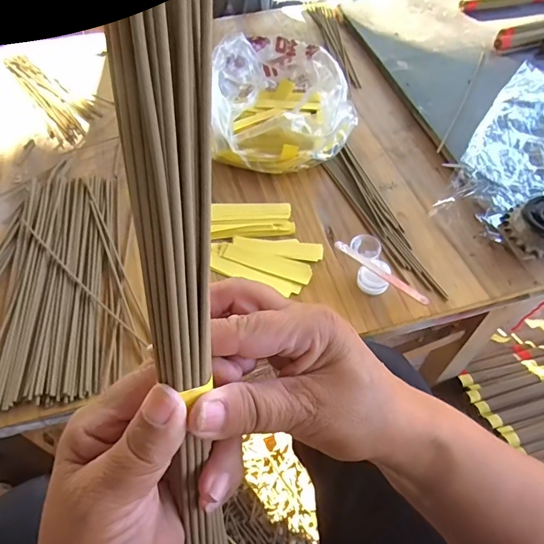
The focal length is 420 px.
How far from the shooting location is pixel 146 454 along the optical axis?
0.512 feet

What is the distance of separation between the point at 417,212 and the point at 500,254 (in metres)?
0.11

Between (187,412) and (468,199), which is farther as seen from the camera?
(468,199)

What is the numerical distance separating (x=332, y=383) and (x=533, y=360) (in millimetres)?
804

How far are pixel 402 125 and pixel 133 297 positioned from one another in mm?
484

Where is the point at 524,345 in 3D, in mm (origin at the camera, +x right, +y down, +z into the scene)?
(527, 154, 867)

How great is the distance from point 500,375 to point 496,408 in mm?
73

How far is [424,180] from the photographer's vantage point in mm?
589

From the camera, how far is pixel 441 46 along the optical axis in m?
0.76

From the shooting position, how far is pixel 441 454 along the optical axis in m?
0.20

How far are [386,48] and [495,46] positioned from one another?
194 millimetres

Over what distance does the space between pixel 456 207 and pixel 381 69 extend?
13.48 inches

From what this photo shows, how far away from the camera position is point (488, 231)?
0.52 meters

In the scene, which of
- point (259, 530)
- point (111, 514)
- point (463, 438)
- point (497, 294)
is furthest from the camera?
point (259, 530)

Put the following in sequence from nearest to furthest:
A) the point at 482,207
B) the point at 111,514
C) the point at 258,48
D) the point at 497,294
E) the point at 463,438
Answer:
the point at 111,514, the point at 463,438, the point at 497,294, the point at 482,207, the point at 258,48

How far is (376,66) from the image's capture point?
2.456ft

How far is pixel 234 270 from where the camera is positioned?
0.51 meters

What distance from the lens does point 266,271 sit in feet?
1.66

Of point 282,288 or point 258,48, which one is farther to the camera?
point 258,48

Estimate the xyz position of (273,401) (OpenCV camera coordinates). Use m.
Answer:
(0.001, 0.055, 0.176)

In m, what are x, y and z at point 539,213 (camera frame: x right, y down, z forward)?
(0.309, -0.068, 0.480)

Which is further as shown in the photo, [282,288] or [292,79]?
[292,79]

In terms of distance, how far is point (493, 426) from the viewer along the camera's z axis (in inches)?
27.92
